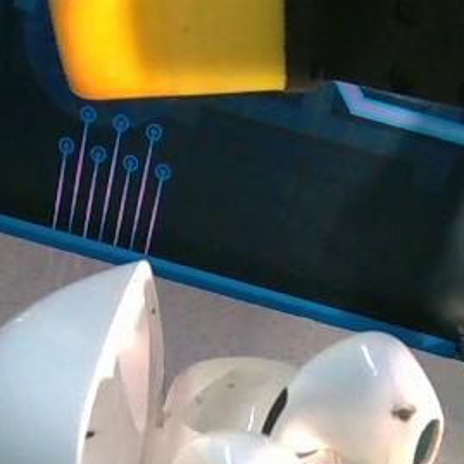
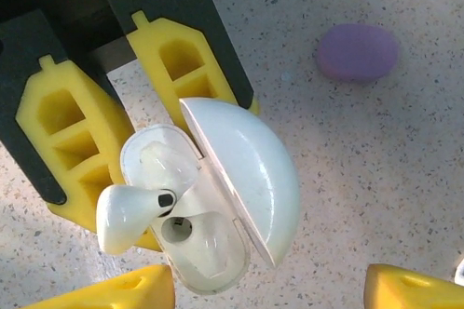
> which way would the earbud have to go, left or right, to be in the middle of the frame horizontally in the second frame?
Right.
